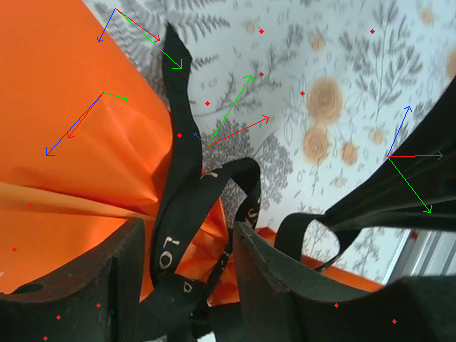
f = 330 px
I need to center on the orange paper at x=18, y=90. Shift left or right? Left.
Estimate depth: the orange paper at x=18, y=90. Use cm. 17.3 centimeters.
